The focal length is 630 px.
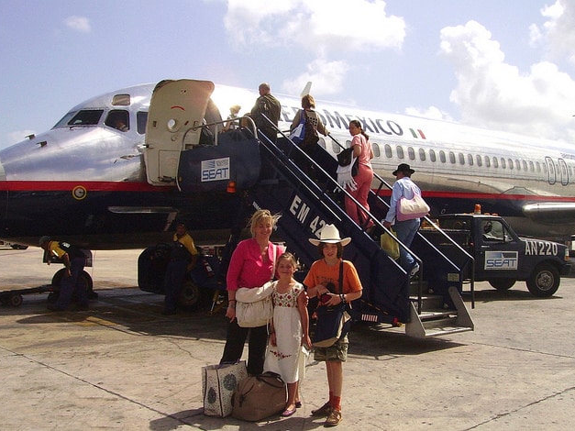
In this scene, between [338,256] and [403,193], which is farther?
[403,193]

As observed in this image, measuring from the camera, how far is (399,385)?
6.26m

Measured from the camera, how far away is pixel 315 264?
562 centimetres

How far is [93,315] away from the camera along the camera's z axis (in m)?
10.7

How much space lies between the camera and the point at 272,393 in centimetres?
521

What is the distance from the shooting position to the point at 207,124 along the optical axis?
36.2 ft

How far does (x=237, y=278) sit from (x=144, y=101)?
689cm

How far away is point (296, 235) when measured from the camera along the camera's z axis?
9070mm

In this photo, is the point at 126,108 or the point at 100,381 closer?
the point at 100,381

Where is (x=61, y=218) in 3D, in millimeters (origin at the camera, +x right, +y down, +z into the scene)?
(-3661, 52, 10237)

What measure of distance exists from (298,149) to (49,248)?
458cm

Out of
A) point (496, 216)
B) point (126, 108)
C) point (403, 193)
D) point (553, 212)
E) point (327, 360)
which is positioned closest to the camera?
point (327, 360)

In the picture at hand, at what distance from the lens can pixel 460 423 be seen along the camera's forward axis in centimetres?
511

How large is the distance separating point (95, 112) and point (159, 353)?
5287mm

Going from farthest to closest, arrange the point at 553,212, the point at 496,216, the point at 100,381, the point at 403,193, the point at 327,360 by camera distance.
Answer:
the point at 553,212, the point at 496,216, the point at 403,193, the point at 100,381, the point at 327,360

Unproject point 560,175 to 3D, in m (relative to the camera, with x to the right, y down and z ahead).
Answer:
(8.43, -1.23, 19.45)

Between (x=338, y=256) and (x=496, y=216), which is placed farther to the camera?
(x=496, y=216)

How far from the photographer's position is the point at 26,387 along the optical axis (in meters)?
5.95

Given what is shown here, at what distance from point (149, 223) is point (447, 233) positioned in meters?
5.36

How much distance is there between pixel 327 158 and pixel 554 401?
19.3 feet

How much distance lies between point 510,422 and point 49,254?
8.16 m

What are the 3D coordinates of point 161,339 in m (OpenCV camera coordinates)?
(-1.70, 1.68, 8.52)

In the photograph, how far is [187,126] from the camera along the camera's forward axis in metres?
11.0
